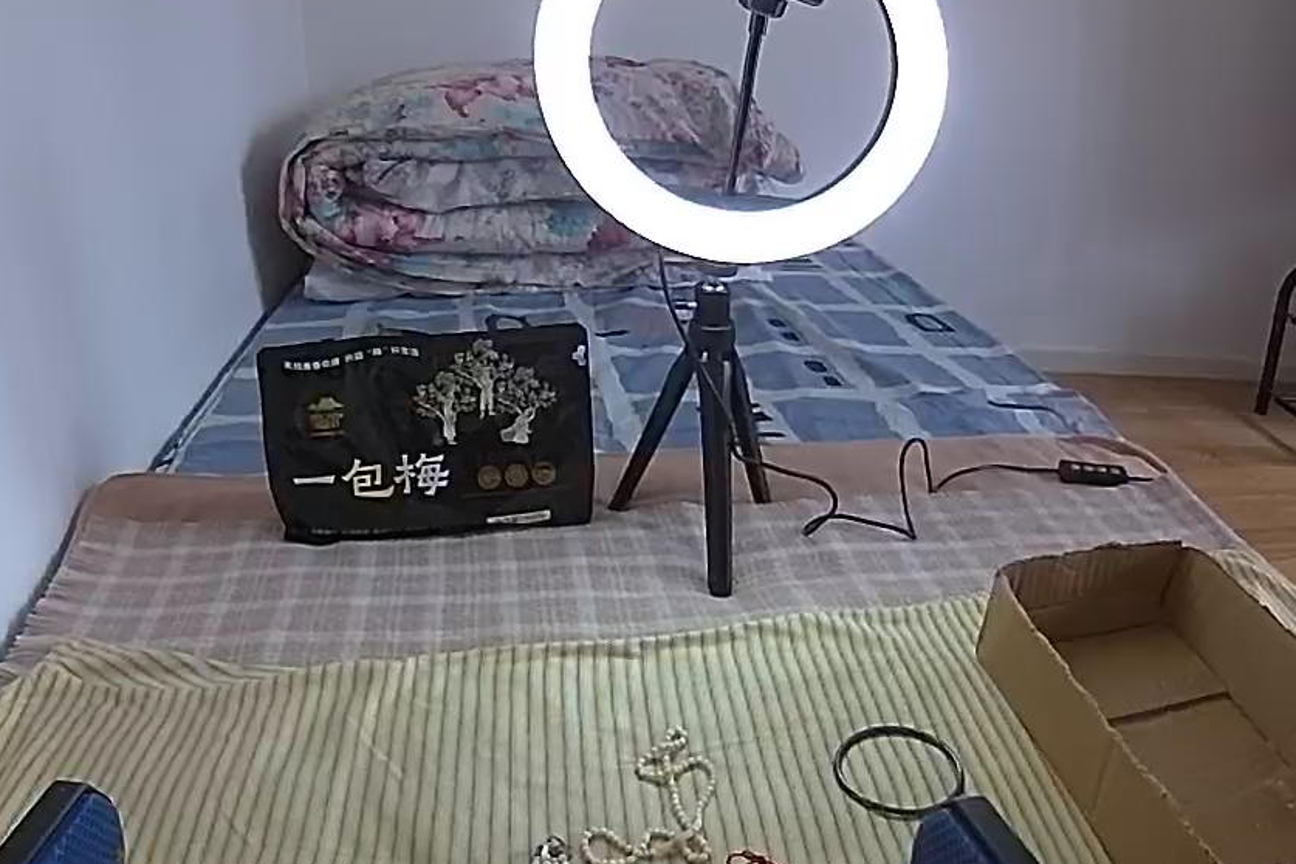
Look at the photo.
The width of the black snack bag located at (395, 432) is fourteen centimetres.
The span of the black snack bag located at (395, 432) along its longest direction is twenty-three centimetres.
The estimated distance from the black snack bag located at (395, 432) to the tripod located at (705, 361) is twenty-two centimetres.
